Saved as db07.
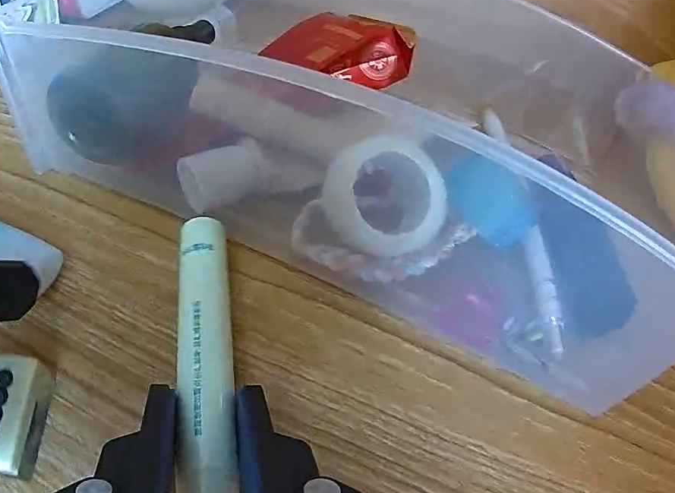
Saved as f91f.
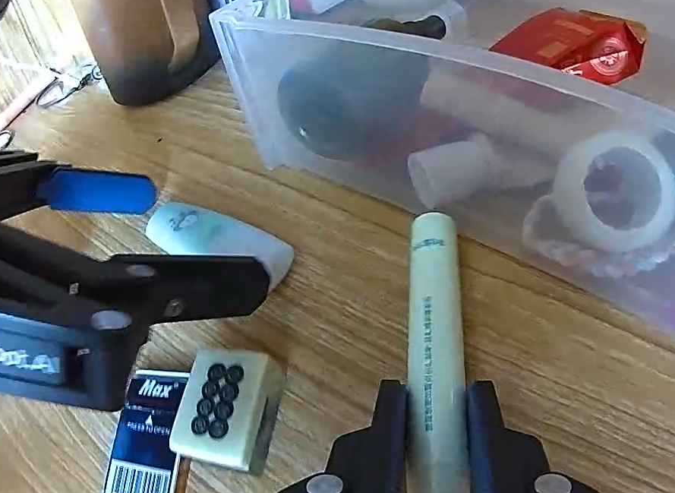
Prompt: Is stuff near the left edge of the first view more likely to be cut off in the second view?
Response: no

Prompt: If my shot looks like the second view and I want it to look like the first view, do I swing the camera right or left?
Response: right

